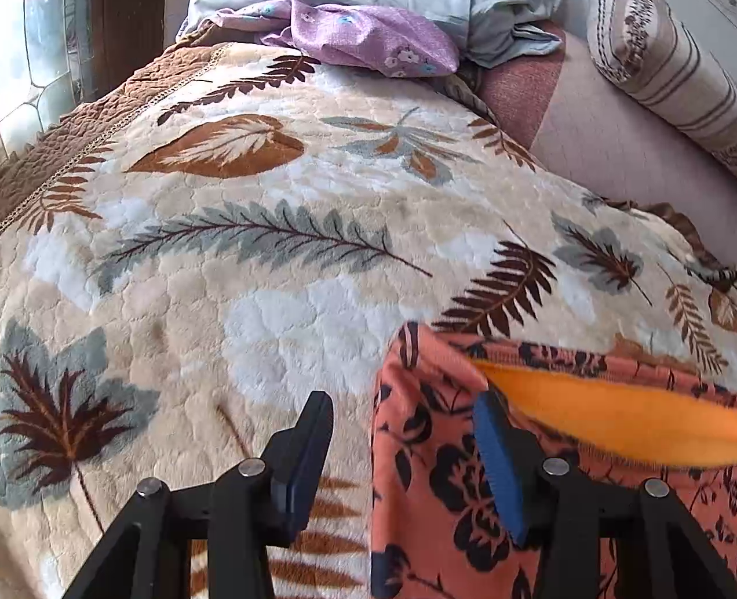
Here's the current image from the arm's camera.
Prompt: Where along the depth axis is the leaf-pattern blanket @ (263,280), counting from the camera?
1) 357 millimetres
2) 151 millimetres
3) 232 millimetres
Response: 3)

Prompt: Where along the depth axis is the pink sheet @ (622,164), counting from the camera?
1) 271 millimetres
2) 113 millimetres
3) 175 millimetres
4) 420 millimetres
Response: 4)

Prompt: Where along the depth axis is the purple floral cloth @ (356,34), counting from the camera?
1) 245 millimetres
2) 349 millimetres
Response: 2)

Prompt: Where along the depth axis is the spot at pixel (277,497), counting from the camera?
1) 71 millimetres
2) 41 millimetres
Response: 1)

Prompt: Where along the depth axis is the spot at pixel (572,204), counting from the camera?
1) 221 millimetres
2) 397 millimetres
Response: 2)

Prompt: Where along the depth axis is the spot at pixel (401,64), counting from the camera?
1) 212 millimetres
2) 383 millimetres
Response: 2)

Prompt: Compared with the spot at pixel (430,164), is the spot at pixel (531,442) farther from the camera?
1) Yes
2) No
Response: 2)

